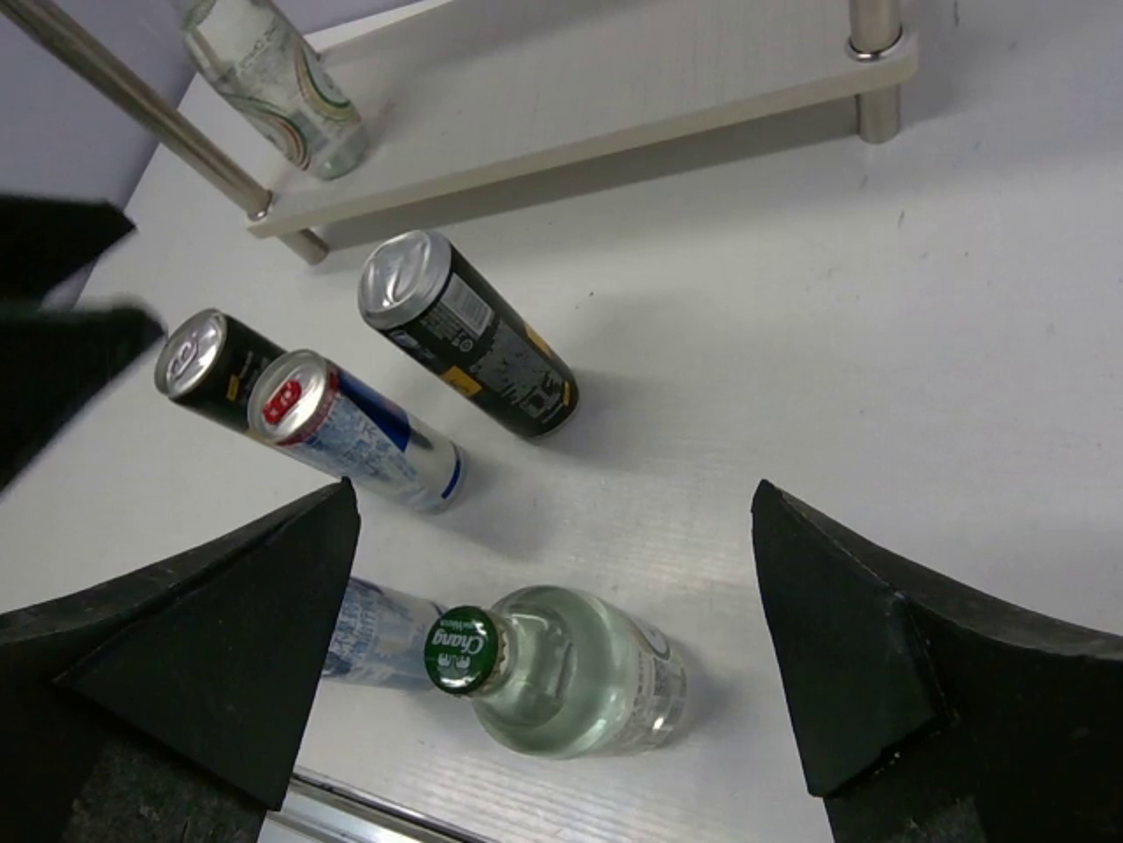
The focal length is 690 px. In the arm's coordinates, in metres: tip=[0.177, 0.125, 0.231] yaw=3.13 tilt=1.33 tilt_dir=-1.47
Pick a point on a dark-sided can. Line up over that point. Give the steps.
Dark-sided can: pixel (213, 360)
Where the gripper would land: (761, 633)
Gap right in the picture ≈ -0.246 m
Gap up in the picture ≈ 0.133 m
Picture right, in the arm's axes = (cos(yaw), sin(yaw)) = (cos(3.13), sin(3.13)) = (-1.000, 0.012)
Picture up, in the arm's axes = (-sin(yaw), cos(yaw)) = (-0.012, -1.000)
Move = gap right × picture right + gap up × picture up = -0.246 × (-1.000, 0.012) + 0.133 × (-0.012, -1.000) = (0.244, -0.136) m
Target = tip + move = (0.177, 0.125) + (0.244, -0.136) = (0.421, -0.011) m
Length of the move = √(0.244² + (-0.136)²) = 0.279 m
Lined up to begin with (within 0.02 m)? 0.279 ≥ 0.02, so no
